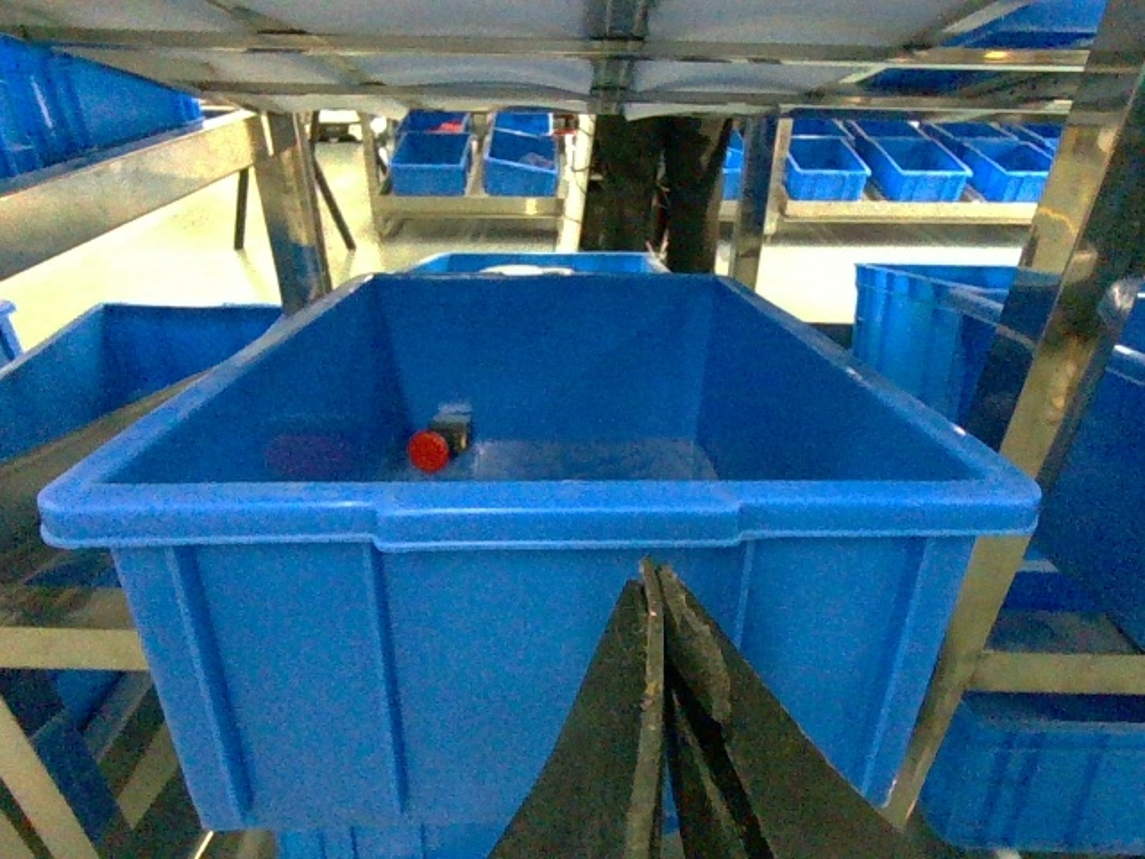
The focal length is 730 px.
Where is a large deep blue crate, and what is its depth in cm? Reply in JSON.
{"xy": [539, 510], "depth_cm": 23.9}
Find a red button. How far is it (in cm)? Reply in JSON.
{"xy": [432, 450], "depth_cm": 65.9}
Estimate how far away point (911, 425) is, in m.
0.33
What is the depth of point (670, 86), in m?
0.71
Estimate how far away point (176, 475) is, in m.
0.30
